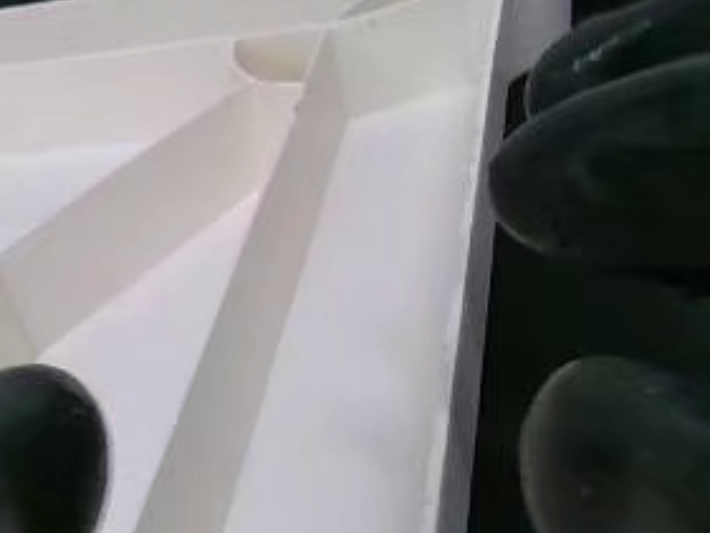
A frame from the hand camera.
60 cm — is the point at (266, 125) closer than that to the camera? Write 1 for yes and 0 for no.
1
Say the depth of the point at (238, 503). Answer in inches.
Roughly 7.6 in.
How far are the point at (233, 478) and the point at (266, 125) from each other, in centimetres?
Roughly 11.9 cm.
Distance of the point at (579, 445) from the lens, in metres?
Roughly 0.093 m.
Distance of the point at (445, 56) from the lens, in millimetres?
Roughly 296 mm.
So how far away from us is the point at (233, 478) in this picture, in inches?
Roughly 7.8 in.
